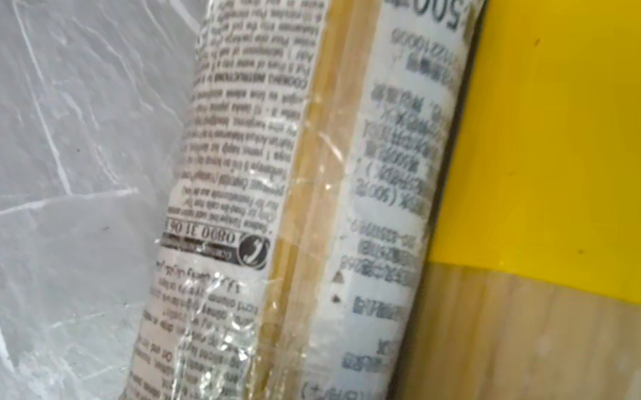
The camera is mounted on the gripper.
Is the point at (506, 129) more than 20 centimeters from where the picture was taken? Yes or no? No
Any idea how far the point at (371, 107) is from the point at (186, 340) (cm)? 6.2
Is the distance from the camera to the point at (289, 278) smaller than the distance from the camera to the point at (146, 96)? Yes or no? Yes
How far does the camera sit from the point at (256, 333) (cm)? 10.2
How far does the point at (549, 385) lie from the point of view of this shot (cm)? 10.7
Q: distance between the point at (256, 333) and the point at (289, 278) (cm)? 1.3
